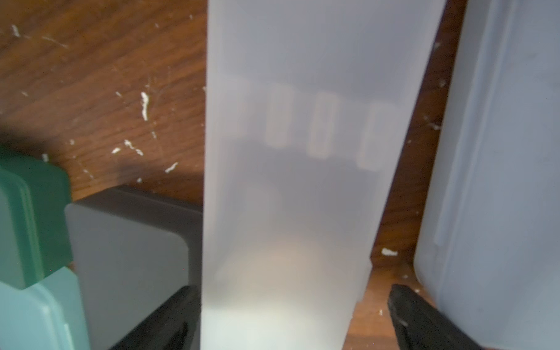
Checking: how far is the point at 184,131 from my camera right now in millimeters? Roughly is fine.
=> 111
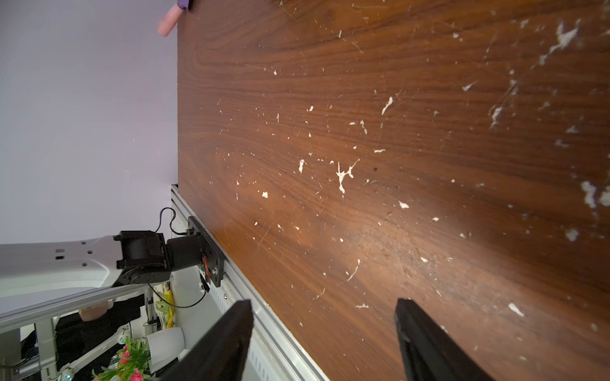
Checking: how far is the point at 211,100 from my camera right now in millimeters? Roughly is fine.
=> 390
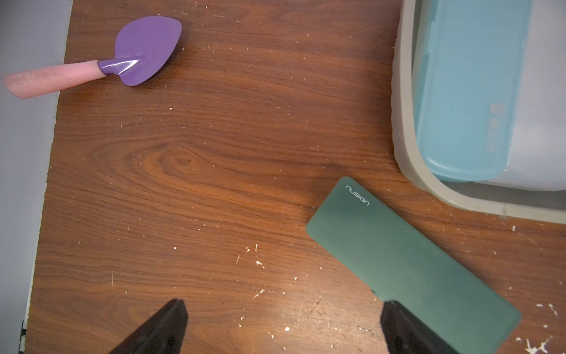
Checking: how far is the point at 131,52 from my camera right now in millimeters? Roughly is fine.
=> 244
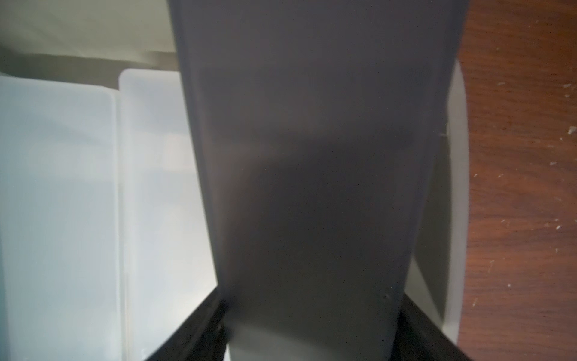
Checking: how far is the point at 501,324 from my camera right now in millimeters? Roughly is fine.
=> 168
